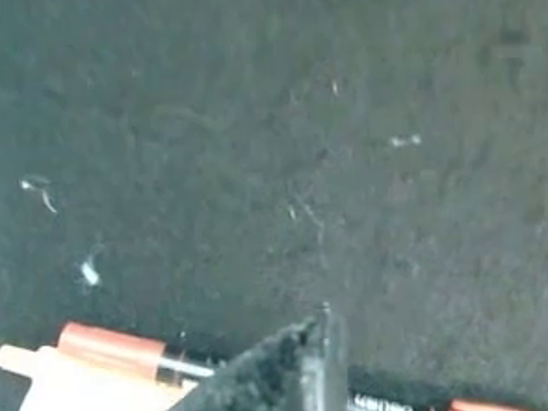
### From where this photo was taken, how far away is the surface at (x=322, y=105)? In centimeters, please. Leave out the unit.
21.5

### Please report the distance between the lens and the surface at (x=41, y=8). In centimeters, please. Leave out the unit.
22.2

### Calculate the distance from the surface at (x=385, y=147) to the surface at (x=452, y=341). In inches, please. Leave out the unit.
2.2

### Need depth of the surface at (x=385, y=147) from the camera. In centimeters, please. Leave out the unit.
21.4

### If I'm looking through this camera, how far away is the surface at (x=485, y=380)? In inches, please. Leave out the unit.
8.9

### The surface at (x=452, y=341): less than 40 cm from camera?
yes

